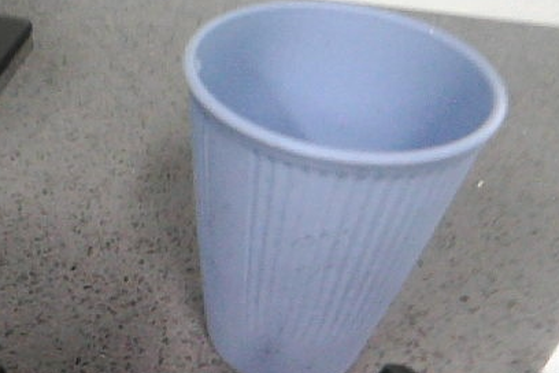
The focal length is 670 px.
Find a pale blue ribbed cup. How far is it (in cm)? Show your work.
Position in the image: (344, 118)
Edge pixels: (205, 312), (388, 12)
Apparent span = √((388 - 205)² + (312 - 12)²) = 351 px
True span ≈ 10.9 cm
Distance from the camera = focal length × true span / apparent span = 670 × 10.9 / 351 = 20.8 cm
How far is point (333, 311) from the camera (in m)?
0.19
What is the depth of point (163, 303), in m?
0.25
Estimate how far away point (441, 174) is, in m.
0.16
